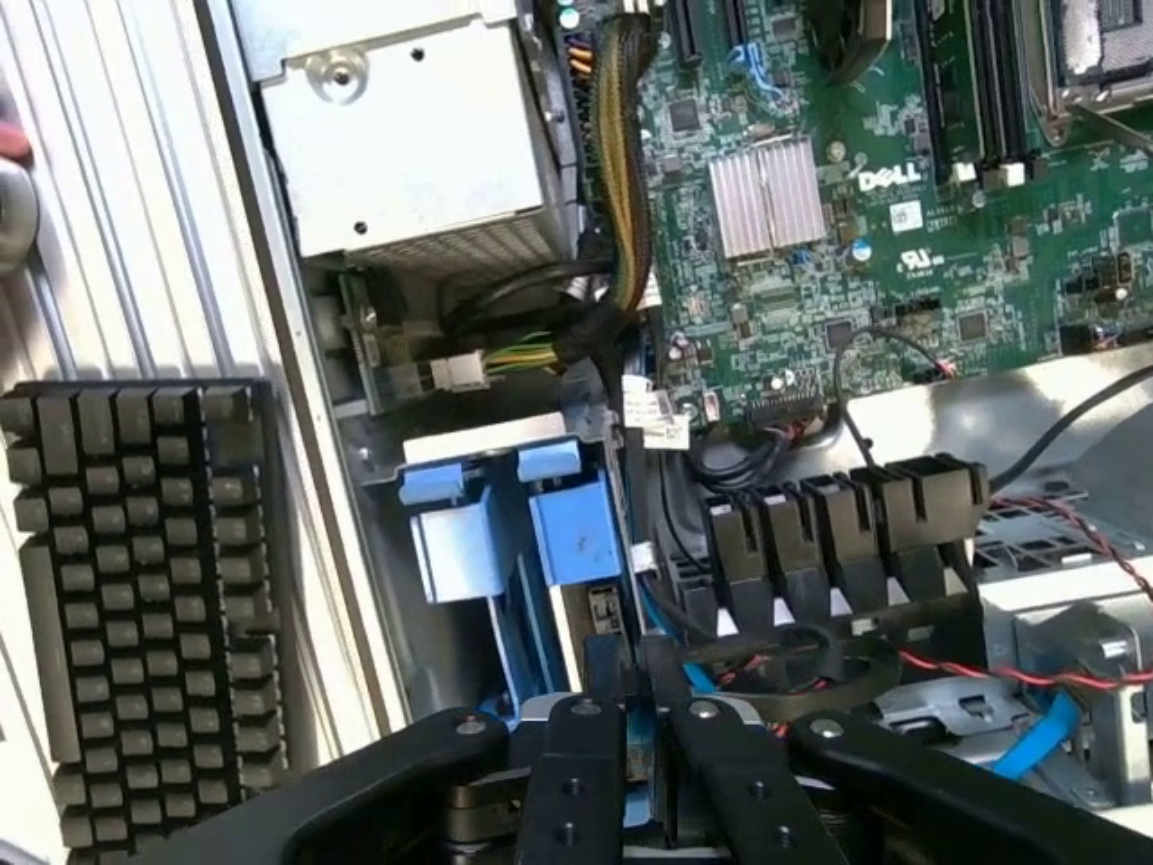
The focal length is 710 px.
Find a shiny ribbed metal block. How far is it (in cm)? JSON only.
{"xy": [766, 197], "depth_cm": 30.4}
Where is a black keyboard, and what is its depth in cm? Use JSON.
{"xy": [150, 559], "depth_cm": 33.9}
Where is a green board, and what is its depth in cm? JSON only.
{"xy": [995, 256], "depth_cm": 31.2}
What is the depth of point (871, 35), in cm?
24.0
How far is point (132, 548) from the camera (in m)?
0.343
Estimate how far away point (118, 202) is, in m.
0.348
